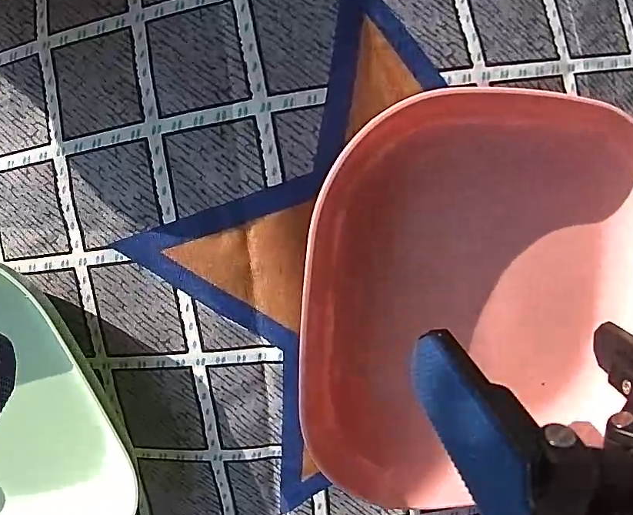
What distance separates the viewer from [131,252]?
18.1 cm

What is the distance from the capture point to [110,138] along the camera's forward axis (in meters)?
0.17

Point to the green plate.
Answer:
(39, 453)

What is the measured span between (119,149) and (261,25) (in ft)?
0.25

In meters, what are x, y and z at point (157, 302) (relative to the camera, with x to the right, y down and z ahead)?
(-0.064, 0.019, 0.186)

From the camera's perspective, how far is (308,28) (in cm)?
16.8

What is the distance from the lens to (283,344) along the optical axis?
19.2 cm

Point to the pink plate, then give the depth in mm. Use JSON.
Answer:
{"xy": [493, 291], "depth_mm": 185}

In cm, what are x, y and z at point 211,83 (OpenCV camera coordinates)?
(-3.9, -6.7, 17.0)

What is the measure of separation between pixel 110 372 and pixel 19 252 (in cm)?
6.8

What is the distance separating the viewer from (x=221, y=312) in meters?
0.19

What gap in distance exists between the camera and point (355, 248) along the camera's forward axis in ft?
0.59

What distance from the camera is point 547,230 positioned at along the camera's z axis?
0.599 ft

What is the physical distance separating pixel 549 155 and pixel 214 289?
0.486ft

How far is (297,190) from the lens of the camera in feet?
0.59

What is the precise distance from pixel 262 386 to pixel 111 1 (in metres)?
0.18
